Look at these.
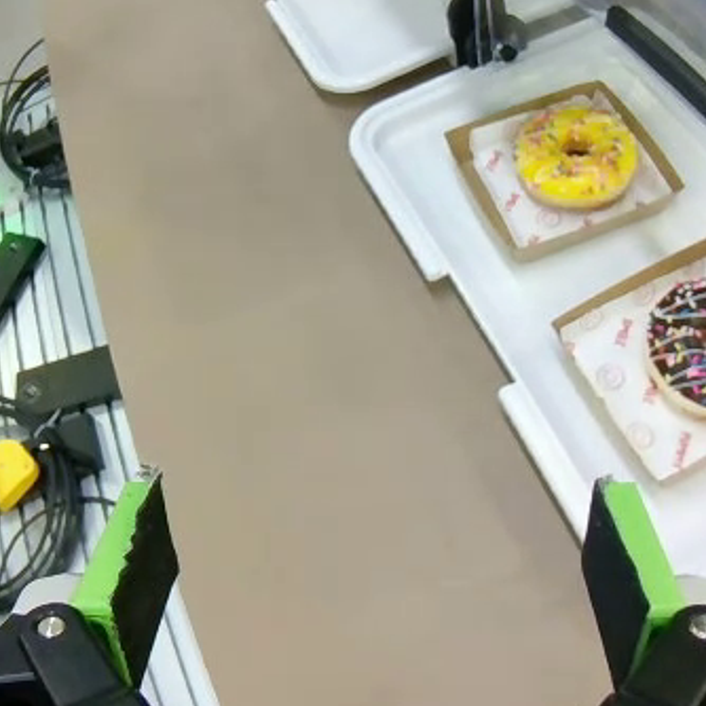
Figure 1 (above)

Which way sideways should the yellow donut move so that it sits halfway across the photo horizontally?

Left

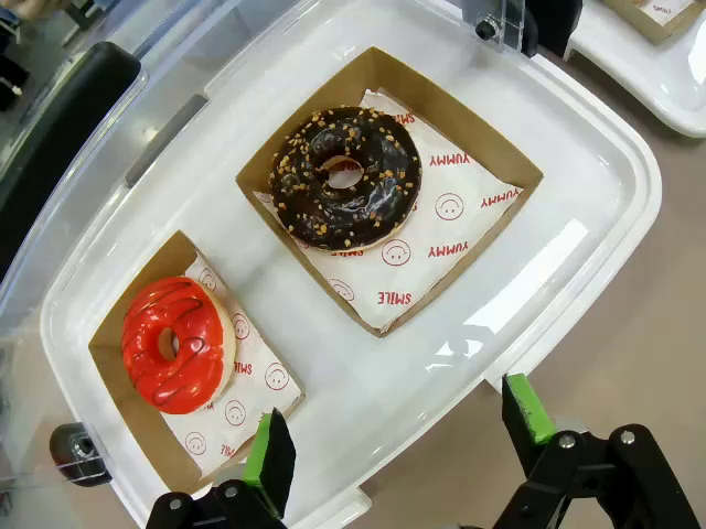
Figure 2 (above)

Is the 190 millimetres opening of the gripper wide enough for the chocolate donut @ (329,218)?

Yep

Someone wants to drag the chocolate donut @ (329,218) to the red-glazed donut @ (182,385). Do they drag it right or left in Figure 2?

Left

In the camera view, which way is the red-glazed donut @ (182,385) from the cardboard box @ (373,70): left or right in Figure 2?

Left

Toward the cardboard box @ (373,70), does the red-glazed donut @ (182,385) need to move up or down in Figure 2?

Up

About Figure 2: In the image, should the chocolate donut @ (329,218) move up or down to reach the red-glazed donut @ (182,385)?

Down

